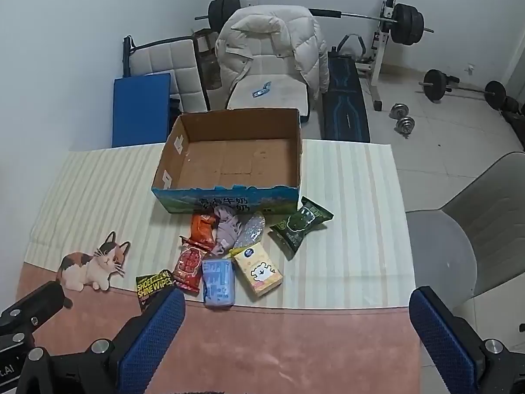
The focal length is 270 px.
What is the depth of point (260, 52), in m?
1.344
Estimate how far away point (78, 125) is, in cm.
79.2
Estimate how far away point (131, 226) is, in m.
0.624
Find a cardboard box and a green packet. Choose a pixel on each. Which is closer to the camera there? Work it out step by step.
Cardboard box: pixel (239, 159), depth ≈ 74.4 cm
Green packet: pixel (290, 230), depth ≈ 62.0 cm
Compare the depths: 62.0 < 74.4
Closer to the camera: green packet
